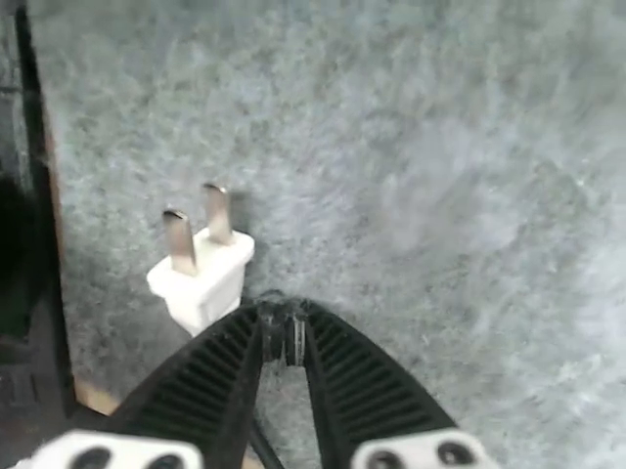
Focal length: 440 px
Input: What depth would a depth sensor at the camera report for the white two-prong plug near (202, 276)?
[A] 0.193 m
[B] 0.377 m
[C] 0.099 m
[D] 0.734 m
Output: C
Input: The surface at (148, 189) or the surface at (82, 401), farther from camera?
[A] the surface at (82, 401)
[B] the surface at (148, 189)
Output: A
Input: Quick one: depth of the surface at (584, 224)?
[A] 0.053 m
[B] 0.114 m
Output: B
Input: Estimate depth: the surface at (611, 447).
[A] 0.205 m
[B] 0.141 m
Output: B
Input: Measure how far the surface at (19, 83) and the white two-prong plug near (202, 276) are from each other.
[A] 0.057 m
[B] 0.026 m
[C] 0.039 m
Output: A
Input: How far is the surface at (19, 83) from where the picture was taken?
[A] 0.065 m
[B] 0.095 m
[C] 0.045 m
Output: B
Input: Report the depth value at the surface at (211, 367).
[A] 0.169 m
[B] 0.095 m
[C] 0.532 m
[D] 0.300 m
Output: B
Input: Could you tell me how far apart the surface at (148, 189) and the surface at (547, 164) really are?
[A] 0.097 m
[B] 0.061 m
Output: A
